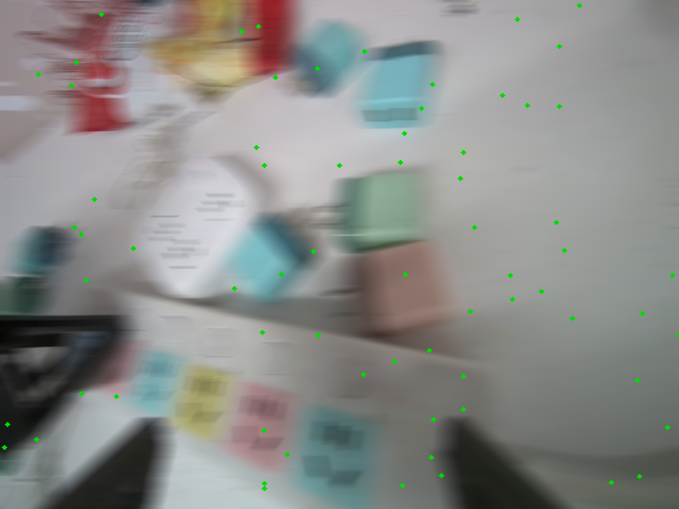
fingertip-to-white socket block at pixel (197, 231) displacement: 3.0 inches to the left, 0.2 inches up, 5.8 inches forward.
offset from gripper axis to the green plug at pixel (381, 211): 1.8 inches to the right, 1.3 inches up.
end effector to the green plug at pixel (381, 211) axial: 4.0 inches.
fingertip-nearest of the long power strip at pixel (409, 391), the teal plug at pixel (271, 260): The long power strip.
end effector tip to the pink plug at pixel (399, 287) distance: 3.4 inches.
